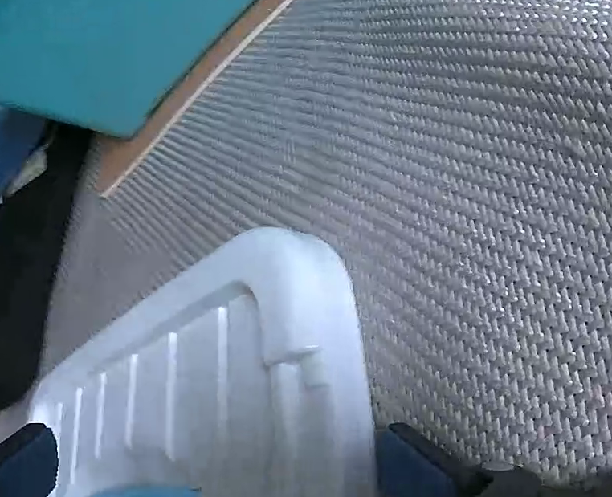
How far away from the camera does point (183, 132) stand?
0.320 meters

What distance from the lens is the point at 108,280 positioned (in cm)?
33.8

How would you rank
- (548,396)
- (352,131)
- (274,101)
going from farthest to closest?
1. (274,101)
2. (352,131)
3. (548,396)

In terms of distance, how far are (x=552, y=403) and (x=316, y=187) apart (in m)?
0.119

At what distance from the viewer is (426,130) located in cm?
17.7

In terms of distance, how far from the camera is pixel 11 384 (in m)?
0.390

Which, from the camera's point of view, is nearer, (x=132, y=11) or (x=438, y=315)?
(x=438, y=315)

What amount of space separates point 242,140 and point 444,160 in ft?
0.391

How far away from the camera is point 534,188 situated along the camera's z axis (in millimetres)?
140

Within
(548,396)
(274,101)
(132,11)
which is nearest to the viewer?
(548,396)

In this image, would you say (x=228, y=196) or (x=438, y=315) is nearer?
(x=438, y=315)

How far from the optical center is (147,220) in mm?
321

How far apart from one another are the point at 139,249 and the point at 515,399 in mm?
238

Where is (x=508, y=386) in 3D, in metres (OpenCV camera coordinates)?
(0.047, 0.030, 0.129)

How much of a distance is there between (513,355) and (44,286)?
0.370 meters

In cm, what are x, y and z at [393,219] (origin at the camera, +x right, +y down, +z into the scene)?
(2.6, -0.9, 17.8)

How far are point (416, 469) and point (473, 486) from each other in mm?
20

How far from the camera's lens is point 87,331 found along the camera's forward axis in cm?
34.3

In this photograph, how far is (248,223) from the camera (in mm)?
239

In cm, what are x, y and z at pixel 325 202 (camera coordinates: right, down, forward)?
(0.7, -1.6, 20.5)

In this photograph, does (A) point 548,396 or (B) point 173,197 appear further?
(B) point 173,197

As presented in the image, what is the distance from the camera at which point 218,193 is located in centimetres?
26.6

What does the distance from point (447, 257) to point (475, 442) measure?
0.050 m
